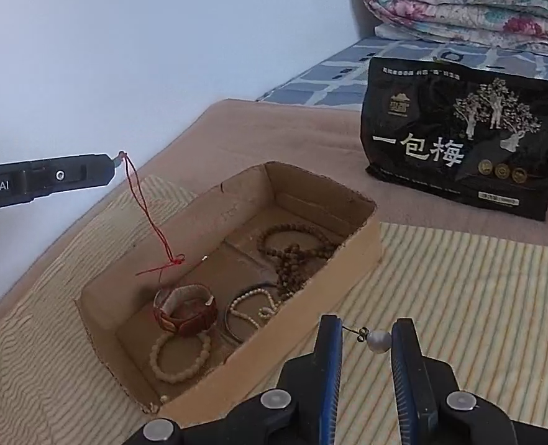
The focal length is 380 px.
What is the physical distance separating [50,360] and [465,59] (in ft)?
3.420

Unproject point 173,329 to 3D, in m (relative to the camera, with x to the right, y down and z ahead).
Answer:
(-0.091, 0.092, 0.321)

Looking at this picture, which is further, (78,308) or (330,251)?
(330,251)

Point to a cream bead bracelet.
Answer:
(180, 354)

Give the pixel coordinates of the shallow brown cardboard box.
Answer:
[357, 230]

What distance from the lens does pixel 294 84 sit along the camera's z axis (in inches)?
34.00

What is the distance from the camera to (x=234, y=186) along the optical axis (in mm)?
422

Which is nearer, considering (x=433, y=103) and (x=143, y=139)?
(x=433, y=103)

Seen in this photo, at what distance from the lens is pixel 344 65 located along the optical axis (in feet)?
3.061

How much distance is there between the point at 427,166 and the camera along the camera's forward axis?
16.06 inches

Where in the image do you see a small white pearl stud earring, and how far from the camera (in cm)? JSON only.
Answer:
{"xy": [377, 341], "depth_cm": 11.5}

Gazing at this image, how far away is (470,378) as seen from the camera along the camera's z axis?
238mm

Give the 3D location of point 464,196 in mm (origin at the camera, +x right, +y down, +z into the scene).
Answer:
(212, -30, 391)

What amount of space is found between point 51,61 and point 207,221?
369 millimetres

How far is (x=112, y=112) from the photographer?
1.935ft

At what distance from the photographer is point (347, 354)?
0.287 metres

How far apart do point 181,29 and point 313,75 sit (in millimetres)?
387

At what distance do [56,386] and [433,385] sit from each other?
1.288 ft

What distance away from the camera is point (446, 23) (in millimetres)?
940

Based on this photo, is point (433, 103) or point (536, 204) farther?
point (433, 103)
